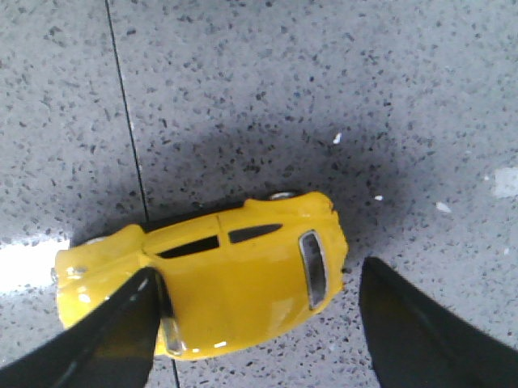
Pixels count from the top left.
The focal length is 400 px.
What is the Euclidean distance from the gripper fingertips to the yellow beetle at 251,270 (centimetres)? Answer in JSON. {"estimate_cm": 0.8}
